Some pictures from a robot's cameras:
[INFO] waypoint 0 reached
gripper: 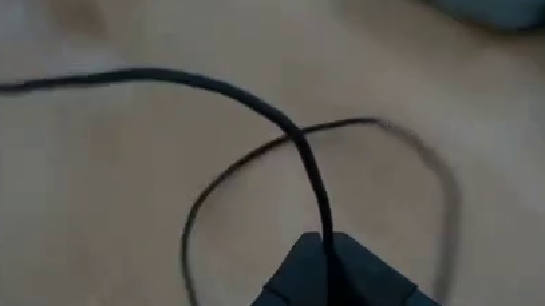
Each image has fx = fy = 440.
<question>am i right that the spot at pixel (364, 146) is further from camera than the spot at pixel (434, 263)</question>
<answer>yes</answer>
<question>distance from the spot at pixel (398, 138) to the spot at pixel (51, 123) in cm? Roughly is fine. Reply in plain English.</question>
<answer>Best guess: 16 cm.</answer>
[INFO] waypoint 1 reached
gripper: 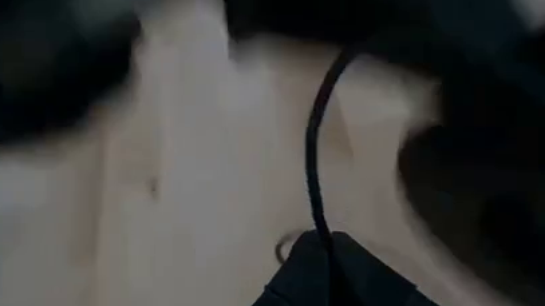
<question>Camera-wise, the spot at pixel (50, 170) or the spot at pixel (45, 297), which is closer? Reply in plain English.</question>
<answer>The spot at pixel (45, 297) is closer.</answer>
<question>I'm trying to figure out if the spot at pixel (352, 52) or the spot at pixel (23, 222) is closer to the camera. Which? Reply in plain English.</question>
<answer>Pretty sure it's the spot at pixel (352, 52).</answer>
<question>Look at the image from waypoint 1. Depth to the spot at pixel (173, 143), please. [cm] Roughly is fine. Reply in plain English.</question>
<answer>Maybe 31 cm.</answer>
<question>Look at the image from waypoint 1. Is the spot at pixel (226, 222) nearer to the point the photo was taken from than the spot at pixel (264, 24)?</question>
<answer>no</answer>
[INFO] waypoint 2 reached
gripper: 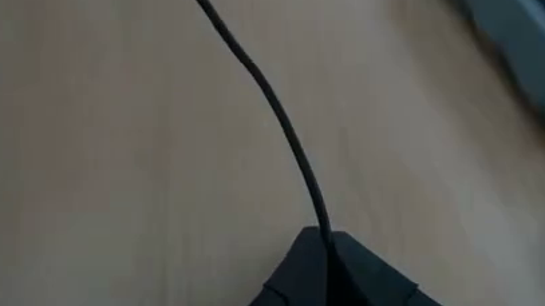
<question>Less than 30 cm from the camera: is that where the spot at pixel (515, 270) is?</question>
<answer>yes</answer>
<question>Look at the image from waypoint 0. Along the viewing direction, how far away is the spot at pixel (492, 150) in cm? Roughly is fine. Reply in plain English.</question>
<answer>Its depth is about 14 cm.</answer>
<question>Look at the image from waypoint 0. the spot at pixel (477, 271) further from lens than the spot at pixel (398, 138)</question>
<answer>no</answer>
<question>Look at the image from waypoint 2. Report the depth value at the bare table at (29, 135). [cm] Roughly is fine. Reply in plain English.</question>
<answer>I'd estimate 11 cm.</answer>
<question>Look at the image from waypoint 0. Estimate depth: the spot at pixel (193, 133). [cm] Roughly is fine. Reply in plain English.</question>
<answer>It's 18 cm away.</answer>
